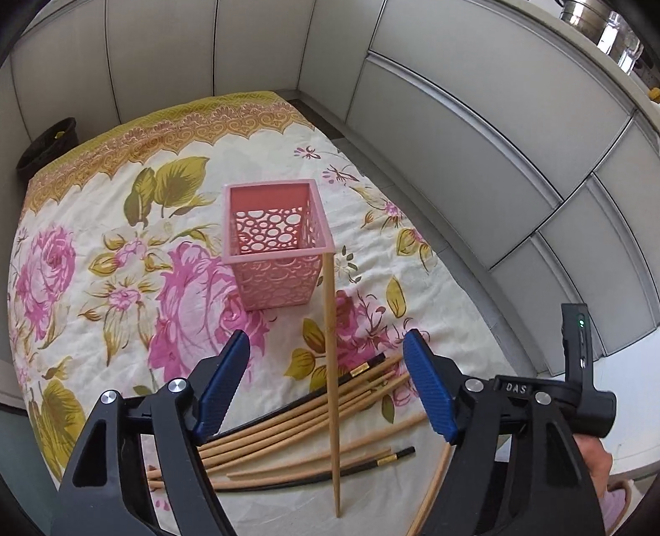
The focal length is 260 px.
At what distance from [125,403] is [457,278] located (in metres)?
0.831

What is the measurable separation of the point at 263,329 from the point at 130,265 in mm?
178

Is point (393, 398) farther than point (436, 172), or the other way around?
point (436, 172)

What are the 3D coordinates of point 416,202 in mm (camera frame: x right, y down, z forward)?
(299, -226, 841)

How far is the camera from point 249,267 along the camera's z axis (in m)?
0.179

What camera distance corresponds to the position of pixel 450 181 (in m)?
0.653

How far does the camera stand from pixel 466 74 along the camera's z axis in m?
0.441

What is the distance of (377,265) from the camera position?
0.999ft

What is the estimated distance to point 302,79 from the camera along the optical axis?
3.146 ft

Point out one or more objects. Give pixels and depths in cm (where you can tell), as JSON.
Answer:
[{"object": "dark bin", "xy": [48, 145]}, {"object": "wooden chopstick", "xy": [332, 372]}, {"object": "floral cloth", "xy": [119, 254], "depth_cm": 23.6}, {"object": "pink perforated holder", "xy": [275, 245]}]

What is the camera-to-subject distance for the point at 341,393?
0.220m

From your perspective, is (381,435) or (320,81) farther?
(320,81)

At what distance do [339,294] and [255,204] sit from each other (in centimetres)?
12.8

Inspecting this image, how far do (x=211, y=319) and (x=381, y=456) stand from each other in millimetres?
213

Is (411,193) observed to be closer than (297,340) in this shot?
No

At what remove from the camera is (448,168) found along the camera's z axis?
0.639 m

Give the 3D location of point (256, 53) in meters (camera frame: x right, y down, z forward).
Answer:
(-0.297, -0.870, 0.745)

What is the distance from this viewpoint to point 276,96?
482mm
